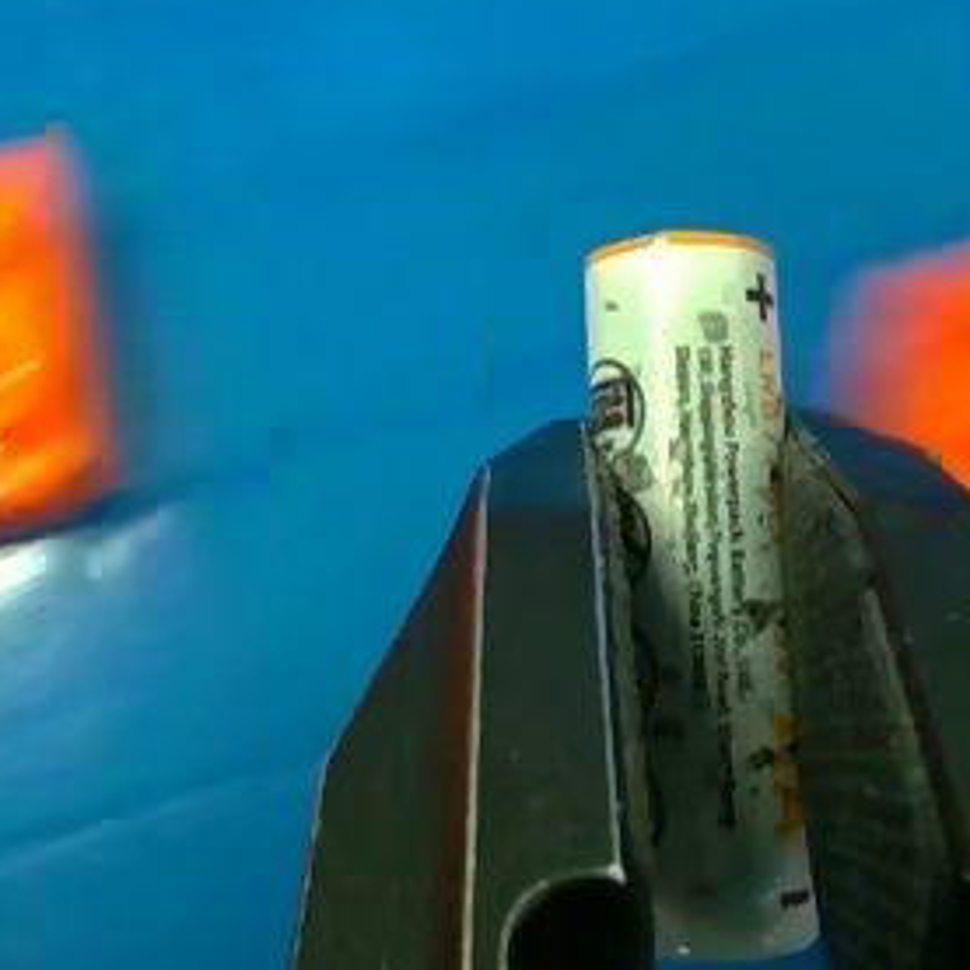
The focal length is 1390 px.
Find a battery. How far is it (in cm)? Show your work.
Pixel: (691, 544)
Edge pixels: (677, 231), (725, 954)
Span in the image = sqrt((725 - 677)**2 + (954 - 231)**2) = 725 px
Physical span ~ 4.8 cm
Depth = focal length * physical span / span in the image = 1390 * 4.8 / 725 = 9.2 cm
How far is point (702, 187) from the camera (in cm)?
13.6
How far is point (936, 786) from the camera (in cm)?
6.2
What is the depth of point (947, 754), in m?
0.06
